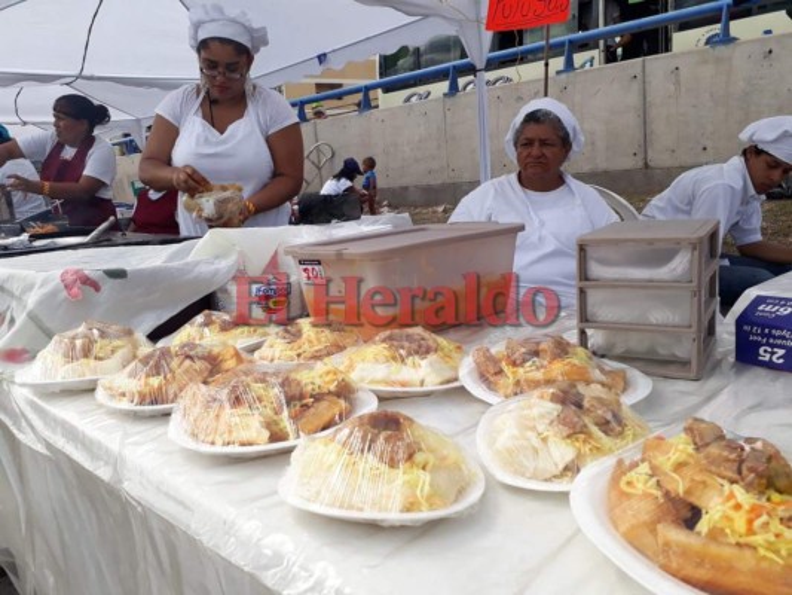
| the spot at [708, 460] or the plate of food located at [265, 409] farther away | The plate of food located at [265, 409]. |
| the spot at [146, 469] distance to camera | 0.916 m. |
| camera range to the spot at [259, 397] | 0.924 m. |
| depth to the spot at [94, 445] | 1.005 m. |
